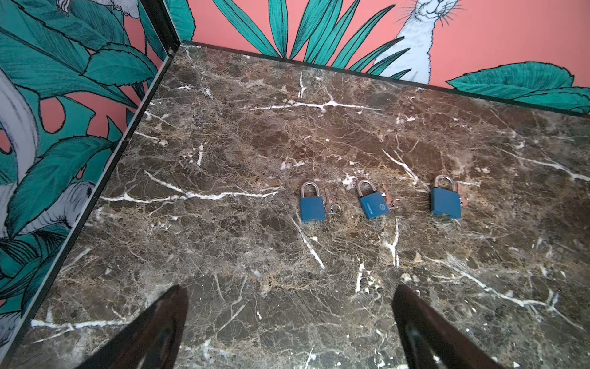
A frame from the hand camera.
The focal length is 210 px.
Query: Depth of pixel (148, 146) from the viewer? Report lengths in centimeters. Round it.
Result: about 37 centimeters
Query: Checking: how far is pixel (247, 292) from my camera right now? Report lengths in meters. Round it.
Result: about 0.29 meters
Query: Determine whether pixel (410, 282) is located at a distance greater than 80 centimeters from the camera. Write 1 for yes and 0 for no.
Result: 0
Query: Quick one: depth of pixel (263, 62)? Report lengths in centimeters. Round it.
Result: about 46 centimeters
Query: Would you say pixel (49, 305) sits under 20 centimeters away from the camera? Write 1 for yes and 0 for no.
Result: 0
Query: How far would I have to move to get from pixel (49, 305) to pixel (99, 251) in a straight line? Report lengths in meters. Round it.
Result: about 0.08 meters
